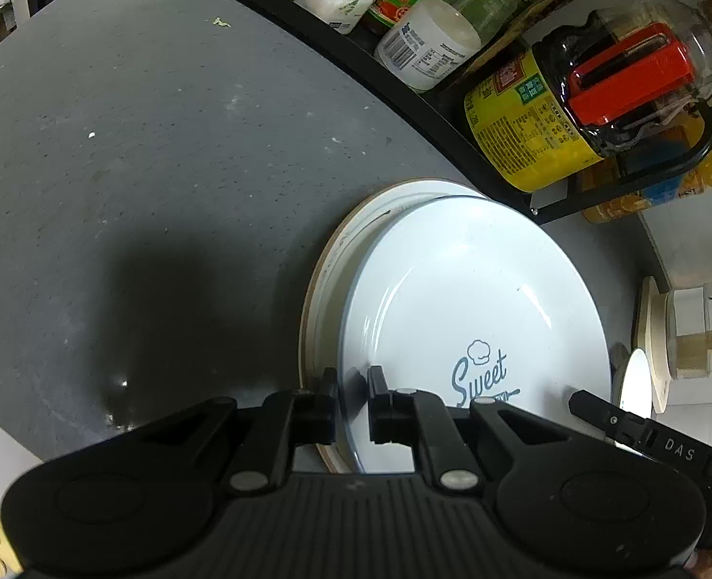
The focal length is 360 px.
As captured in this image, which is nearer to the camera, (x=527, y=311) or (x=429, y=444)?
(x=429, y=444)

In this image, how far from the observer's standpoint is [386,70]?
215 millimetres

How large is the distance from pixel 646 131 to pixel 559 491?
25.4 cm

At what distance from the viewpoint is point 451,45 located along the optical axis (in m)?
0.187

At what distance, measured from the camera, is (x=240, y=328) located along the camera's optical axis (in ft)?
0.558

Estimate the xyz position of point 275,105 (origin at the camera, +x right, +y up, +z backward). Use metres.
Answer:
(-0.049, 0.112, -0.194)

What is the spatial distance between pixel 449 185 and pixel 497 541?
19.0cm

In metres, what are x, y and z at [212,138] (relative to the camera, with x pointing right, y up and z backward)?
(-0.079, 0.083, -0.174)

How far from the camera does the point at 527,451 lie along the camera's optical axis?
2.51 inches

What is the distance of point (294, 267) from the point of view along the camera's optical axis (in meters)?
0.187

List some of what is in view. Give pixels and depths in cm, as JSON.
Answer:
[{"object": "wooden coaster", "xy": [658, 338], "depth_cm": 39.3}, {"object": "grey counter", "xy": [141, 161], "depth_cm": 15.4}, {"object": "white plate", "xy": [455, 296], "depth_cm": 20.4}]

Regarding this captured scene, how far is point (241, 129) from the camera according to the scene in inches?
7.20

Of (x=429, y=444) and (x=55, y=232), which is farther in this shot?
(x=55, y=232)

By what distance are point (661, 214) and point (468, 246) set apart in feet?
1.443

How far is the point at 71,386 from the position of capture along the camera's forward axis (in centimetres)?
12.5

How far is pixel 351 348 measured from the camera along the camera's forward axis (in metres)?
0.153

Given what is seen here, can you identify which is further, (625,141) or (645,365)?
(645,365)

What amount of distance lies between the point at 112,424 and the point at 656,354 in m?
0.633
